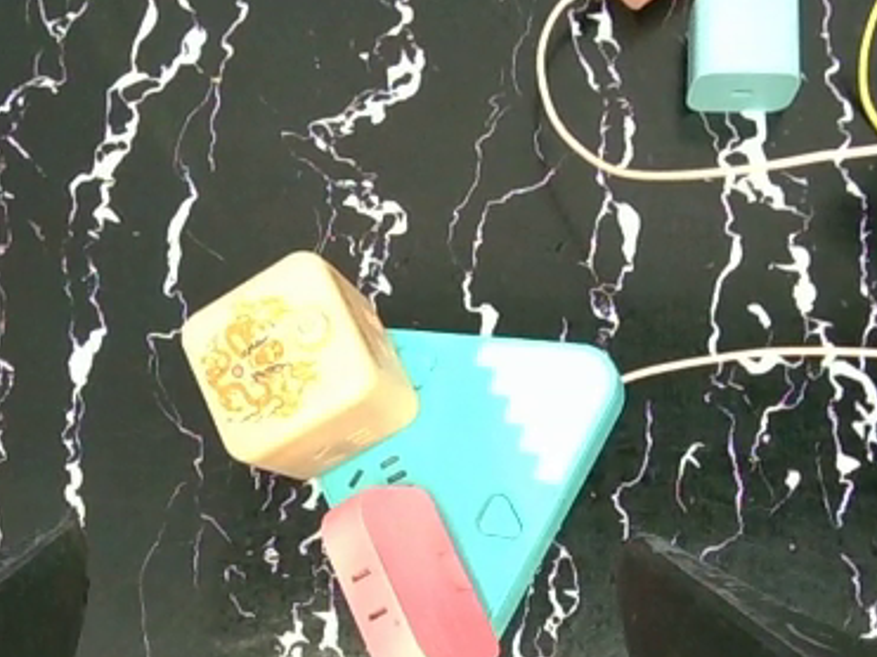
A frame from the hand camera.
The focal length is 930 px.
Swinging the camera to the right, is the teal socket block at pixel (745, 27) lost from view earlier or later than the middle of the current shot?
later
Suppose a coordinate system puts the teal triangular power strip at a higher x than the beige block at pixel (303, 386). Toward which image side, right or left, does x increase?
right
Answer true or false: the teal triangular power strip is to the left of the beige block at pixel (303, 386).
false
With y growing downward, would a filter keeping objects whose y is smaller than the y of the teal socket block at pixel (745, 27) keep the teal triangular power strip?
no
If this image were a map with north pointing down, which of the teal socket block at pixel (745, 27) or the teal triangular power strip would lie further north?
the teal triangular power strip
